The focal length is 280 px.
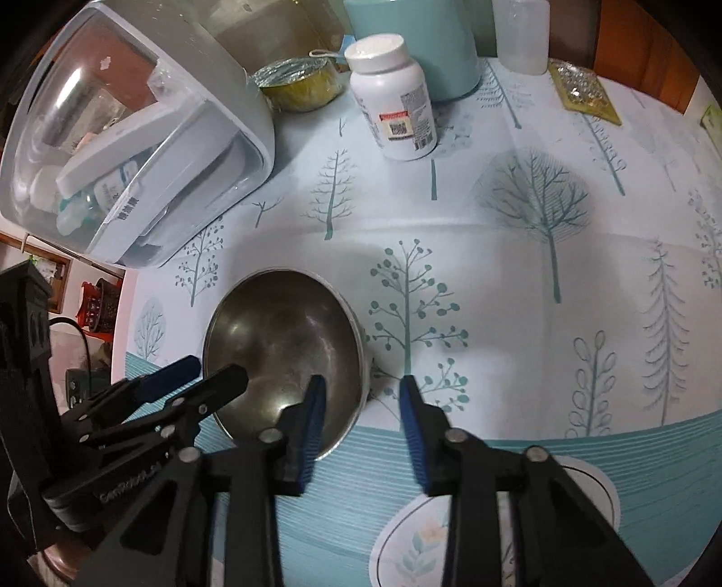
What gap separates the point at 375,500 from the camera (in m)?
0.157

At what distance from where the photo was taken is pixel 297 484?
0.062 metres

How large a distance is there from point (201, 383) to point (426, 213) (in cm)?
17.7

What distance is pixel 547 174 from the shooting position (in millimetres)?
156

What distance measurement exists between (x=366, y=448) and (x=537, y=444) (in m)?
0.112

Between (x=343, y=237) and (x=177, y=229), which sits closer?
(x=343, y=237)

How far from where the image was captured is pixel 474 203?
0.172 m

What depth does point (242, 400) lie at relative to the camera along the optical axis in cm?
15.7

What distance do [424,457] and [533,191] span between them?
0.188m

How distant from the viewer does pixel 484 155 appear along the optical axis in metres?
0.175

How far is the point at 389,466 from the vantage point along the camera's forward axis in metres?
0.160

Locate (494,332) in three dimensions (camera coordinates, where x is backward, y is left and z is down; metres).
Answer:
(-0.155, -0.081, 0.013)

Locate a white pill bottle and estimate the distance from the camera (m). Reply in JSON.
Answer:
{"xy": [393, 95], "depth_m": 0.132}

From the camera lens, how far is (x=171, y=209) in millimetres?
204

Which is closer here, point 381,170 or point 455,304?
point 455,304

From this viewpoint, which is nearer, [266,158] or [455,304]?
[455,304]

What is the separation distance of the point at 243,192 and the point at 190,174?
69 mm

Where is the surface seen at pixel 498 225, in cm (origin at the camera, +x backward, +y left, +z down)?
(-16.4, -9.2, -5.7)

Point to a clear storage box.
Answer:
[135,136]
